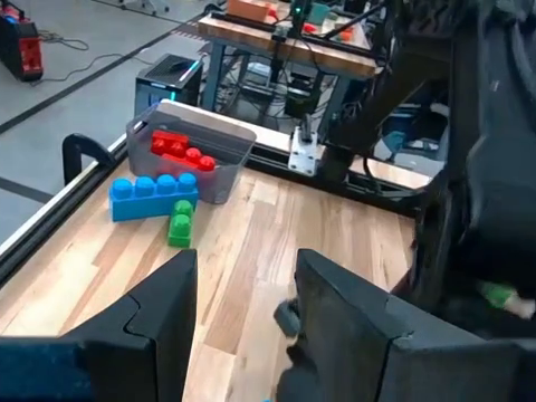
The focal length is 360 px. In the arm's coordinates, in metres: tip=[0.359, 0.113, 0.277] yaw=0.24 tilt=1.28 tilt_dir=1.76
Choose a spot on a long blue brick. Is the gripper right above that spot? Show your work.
Long blue brick: at (154, 193)
Going straight down, the gripper lands: below the image
Error right in the image: about -0.068 m
Error up in the image: about 0.350 m
Image right, in the arm's axes = (cos(yaw), sin(yaw)) = (cos(0.24), sin(0.24)) = (0.971, 0.238)
Image up, in the arm's axes = (-sin(yaw), cos(yaw)) = (-0.238, 0.971)
Move = error right * image right + error up * image up = -0.068 * (0.971, 0.238) + 0.350 * (-0.238, 0.971) = (-0.149, 0.324) m
Target = tip + move = (0.359, 0.113) + (-0.149, 0.324) = (0.210, 0.437) m
Length of the move = sqrt((-0.149)^2 + 0.324^2) = 0.357 m
Lined up (within 0.02 m)? 0.357 >= 0.02, so no
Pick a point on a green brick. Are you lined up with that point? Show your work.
Green brick: at (180, 225)
Going straight down, the gripper lands: below the image
Error right in the image: about -0.026 m
Error up in the image: about 0.296 m
Image right, in the arm's axes = (cos(yaw), sin(yaw)) = (cos(0.24), sin(0.24)) = (0.971, 0.238)
Image up, in the arm's axes = (-sin(yaw), cos(yaw)) = (-0.238, 0.971)
Move = error right * image right + error up * image up = -0.026 * (0.971, 0.238) + 0.296 * (-0.238, 0.971) = (-0.096, 0.281) m
Target = tip + move = (0.359, 0.113) + (-0.096, 0.281) = (0.263, 0.394) m
Length of the move = sqrt((-0.096)^2 + 0.281^2) = 0.297 m
Lined up (within 0.02 m)? 0.297 >= 0.02, so no
